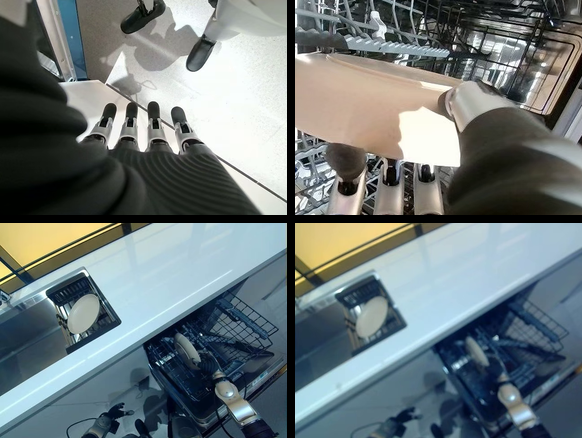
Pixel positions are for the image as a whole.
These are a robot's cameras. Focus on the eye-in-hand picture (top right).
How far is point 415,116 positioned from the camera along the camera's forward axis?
10.7 cm

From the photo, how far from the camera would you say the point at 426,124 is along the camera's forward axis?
0.11m

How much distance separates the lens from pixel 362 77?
109 millimetres

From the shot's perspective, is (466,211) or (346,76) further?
(346,76)

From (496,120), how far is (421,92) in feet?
0.18

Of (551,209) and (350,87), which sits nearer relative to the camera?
(551,209)

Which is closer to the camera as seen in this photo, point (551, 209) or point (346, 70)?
point (551, 209)

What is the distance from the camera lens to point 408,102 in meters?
0.11

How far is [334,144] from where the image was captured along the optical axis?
0.10 m

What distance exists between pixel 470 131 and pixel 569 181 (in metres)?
0.03

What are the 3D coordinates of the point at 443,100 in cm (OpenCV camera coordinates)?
(0.2, -0.4, 11.4)

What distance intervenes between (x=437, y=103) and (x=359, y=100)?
0.131ft

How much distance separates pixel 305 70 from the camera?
0.10 m

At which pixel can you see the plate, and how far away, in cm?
[359, 112], 10.3 cm

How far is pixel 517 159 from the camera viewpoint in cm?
5.3

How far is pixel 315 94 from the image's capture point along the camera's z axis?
102 millimetres

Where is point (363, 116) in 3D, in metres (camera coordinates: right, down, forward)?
(-0.038, 0.004, 0.103)
